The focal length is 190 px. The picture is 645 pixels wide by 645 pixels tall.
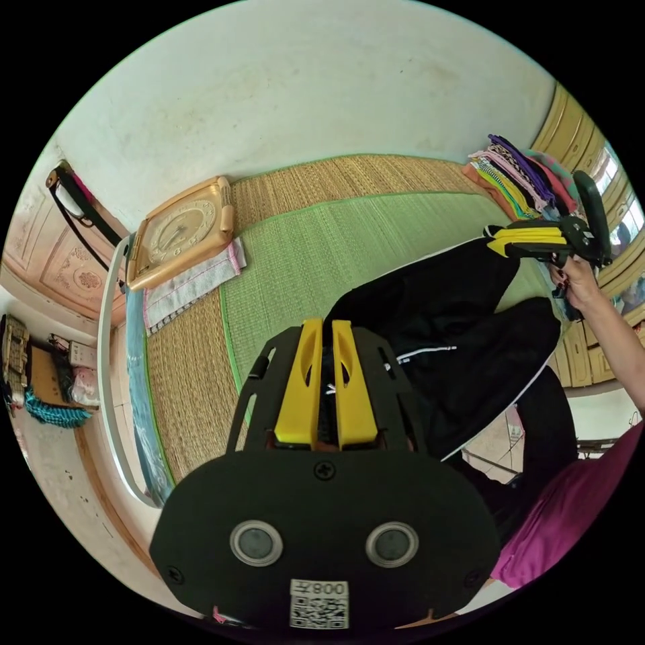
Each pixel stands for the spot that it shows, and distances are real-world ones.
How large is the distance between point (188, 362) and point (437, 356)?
66.6 cm

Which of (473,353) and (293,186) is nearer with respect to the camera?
(473,353)

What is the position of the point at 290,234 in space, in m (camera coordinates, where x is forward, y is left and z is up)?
(0.551, 0.107, 0.298)

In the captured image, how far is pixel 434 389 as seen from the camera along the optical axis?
0.402 meters

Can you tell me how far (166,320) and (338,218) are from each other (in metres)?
0.647

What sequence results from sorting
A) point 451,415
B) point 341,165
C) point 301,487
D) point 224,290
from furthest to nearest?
point 341,165 > point 224,290 > point 451,415 > point 301,487

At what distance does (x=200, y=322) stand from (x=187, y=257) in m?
0.201

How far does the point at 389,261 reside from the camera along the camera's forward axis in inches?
20.81

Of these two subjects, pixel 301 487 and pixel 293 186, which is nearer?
pixel 301 487

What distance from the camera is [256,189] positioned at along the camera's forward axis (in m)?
0.611

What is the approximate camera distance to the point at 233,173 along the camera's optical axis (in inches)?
22.71

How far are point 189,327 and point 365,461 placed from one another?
59.3 centimetres

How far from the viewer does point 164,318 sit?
1.523 feet

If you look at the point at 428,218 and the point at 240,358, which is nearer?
the point at 240,358

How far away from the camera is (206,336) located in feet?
1.541

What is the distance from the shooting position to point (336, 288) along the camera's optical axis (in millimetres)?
505

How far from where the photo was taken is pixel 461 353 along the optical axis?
1.372ft

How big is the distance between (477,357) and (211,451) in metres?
0.758

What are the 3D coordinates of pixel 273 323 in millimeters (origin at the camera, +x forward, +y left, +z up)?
(479, 133, 13)

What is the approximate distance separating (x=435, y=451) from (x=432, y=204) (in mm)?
866

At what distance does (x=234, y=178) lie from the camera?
605mm

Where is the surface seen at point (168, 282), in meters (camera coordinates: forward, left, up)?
(0.491, 0.520, 0.153)

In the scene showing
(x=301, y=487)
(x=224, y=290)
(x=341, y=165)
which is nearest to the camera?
(x=301, y=487)
